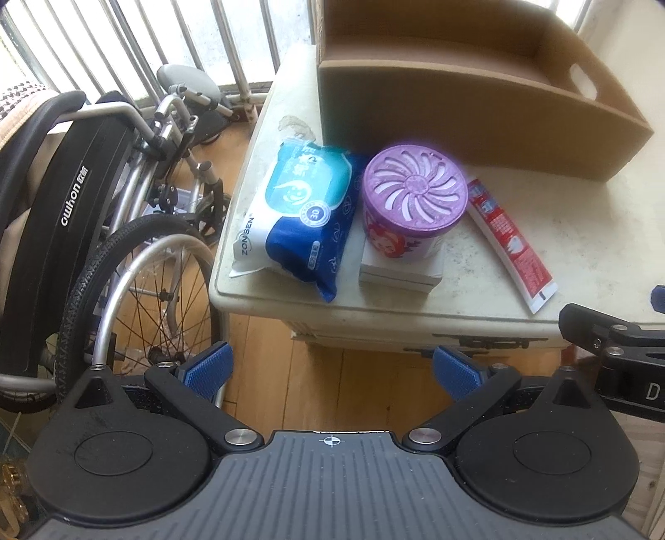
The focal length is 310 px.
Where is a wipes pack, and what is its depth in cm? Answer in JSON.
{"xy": [299, 218], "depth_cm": 19.3}
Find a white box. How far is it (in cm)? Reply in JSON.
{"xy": [423, 274], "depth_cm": 20.3}
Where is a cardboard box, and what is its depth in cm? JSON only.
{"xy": [483, 81], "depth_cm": 17.3}
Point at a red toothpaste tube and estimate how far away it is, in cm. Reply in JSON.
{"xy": [527, 271], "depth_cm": 22.0}
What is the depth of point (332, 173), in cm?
20.4
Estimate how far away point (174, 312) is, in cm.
56.5
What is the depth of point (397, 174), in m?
0.17
